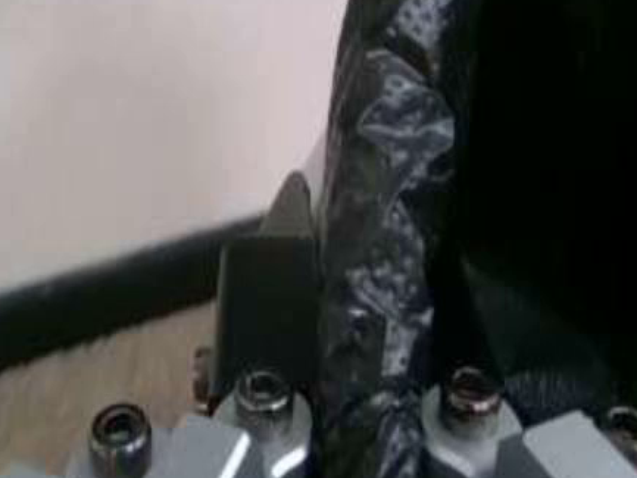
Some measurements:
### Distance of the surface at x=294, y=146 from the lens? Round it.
~21 inches

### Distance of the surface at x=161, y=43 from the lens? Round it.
~17 inches

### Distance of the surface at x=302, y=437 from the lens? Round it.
~4 inches

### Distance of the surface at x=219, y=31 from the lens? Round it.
~18 inches

